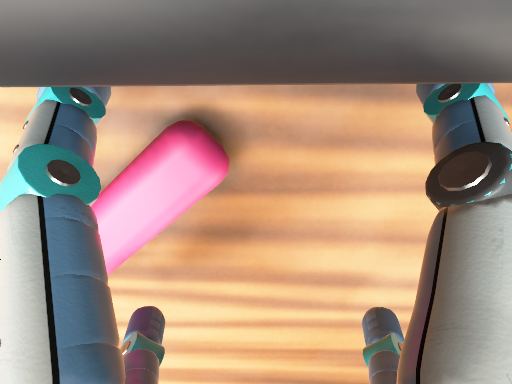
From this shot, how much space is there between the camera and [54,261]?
0.050 m

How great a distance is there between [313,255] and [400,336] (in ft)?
0.173

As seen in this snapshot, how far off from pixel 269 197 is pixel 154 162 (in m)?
0.054

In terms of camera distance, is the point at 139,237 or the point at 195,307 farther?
the point at 195,307

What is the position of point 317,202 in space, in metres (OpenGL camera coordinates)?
(0.028, -0.005, -0.154)

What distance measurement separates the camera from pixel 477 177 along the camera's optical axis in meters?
0.057

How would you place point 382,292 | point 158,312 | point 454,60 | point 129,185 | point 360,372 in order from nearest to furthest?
1. point 454,60
2. point 129,185
3. point 158,312
4. point 382,292
5. point 360,372

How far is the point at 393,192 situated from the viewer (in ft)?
0.495

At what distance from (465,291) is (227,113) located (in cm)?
10.6

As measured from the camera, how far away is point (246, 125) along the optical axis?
0.445ft

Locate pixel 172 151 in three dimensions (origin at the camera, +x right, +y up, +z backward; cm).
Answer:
(-3.0, 1.5, -12.1)

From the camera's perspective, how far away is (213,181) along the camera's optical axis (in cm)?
12.8

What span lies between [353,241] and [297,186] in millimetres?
43

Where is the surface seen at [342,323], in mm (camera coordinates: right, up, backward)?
(51, -77, -197)

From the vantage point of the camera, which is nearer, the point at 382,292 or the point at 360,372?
the point at 382,292

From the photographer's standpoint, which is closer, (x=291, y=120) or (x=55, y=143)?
(x=55, y=143)

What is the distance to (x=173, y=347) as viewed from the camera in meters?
0.211

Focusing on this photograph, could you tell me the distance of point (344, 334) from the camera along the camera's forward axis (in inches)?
7.95

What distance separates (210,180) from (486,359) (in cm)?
10.1

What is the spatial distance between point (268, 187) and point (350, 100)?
0.050 m

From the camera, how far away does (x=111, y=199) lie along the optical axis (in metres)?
0.133

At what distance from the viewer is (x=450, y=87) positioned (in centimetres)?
8.0

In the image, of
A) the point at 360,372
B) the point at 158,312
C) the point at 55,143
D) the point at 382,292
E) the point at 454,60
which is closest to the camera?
the point at 454,60
